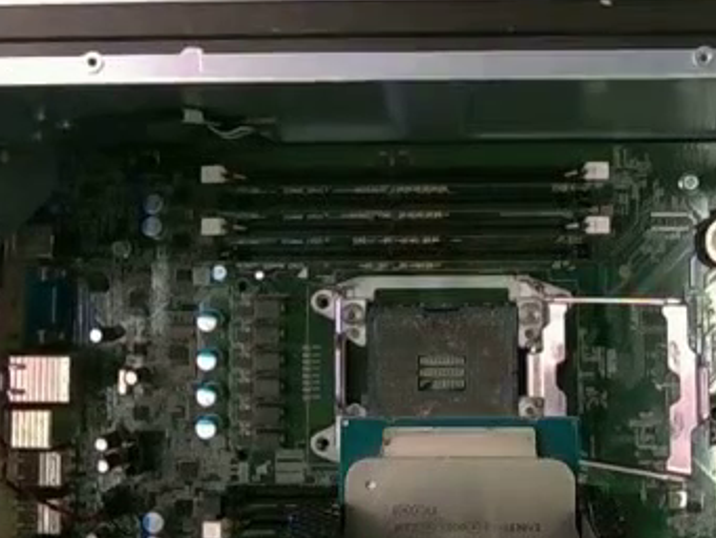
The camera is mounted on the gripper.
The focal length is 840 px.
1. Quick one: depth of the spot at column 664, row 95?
242 mm.
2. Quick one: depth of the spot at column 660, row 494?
324 mm.
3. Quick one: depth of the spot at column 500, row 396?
325 mm.
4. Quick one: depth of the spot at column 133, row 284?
342 mm.
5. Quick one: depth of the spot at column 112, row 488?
338 mm.
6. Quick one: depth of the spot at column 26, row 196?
287 mm.
